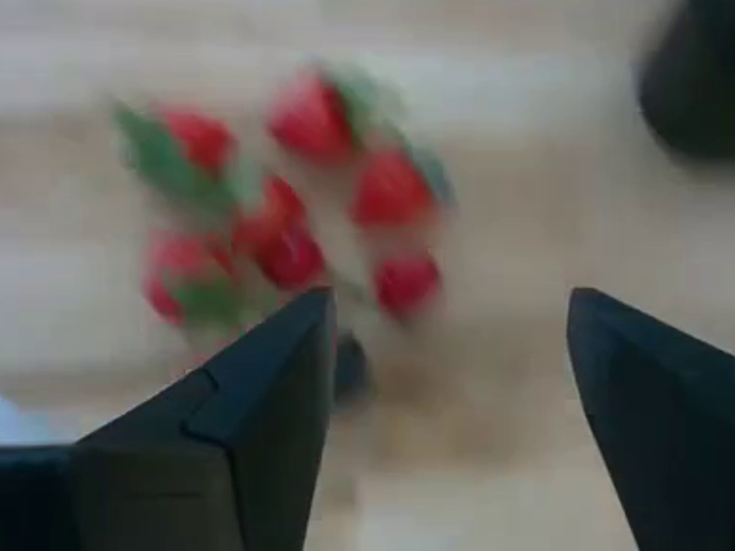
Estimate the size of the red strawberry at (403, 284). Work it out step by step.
Actual size: about 2.7 cm
Endpoints: (376, 294), (439, 273)
Apparent size = sqrt((439 - 376)^2 + (294 - 273)^2) = 66 px
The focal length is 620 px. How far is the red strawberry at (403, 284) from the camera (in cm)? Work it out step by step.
Depth = focal length * actual size / apparent size = 620 * 2.7 / 66 = 25.4 cm
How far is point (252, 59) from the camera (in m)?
0.262
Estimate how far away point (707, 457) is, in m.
0.068
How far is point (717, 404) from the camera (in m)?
0.066
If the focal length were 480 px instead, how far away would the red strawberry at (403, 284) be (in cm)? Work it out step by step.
Depth = focal length * actual size / apparent size = 480 * 2.7 / 66 = 19.6 cm
